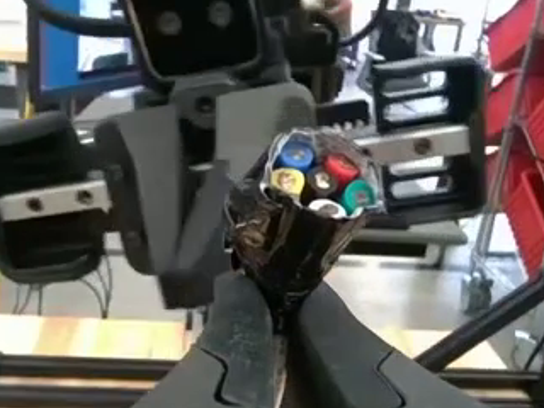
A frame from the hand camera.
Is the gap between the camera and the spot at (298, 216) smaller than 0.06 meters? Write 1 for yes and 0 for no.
0
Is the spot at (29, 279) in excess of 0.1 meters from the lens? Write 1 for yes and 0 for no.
1
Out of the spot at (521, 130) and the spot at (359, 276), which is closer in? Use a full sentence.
Measured from the camera, the closer of the spot at (521, 130) and the spot at (359, 276) is the spot at (521, 130).
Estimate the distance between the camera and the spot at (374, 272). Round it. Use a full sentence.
The spot at (374, 272) sits 2.7 meters from the camera.
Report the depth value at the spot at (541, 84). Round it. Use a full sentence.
The scene depth at the spot at (541, 84) is 2.2 meters.
